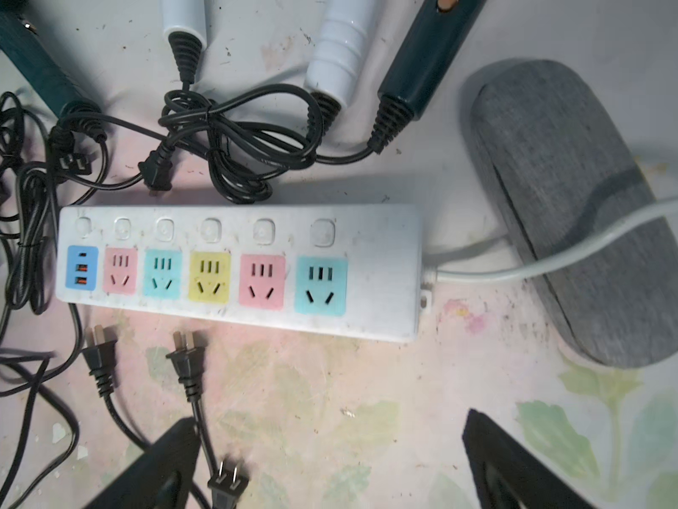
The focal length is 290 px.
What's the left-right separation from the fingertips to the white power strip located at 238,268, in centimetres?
6.1 cm to the left

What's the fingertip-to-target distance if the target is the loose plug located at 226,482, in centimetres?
18.8 cm

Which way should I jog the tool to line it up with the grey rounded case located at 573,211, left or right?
right

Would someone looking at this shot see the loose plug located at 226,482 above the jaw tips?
no

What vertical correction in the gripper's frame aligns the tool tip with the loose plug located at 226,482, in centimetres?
15.7 cm down

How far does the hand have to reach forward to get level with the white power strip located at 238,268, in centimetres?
11.4 cm

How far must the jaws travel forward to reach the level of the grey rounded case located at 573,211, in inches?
3.1 in

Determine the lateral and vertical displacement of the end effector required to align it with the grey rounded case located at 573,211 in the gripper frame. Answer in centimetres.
12.4 cm to the right, 4.6 cm up

